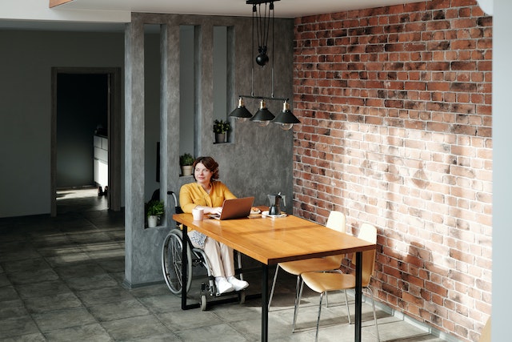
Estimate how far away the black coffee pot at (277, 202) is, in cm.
587.9
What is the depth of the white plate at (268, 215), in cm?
589.8
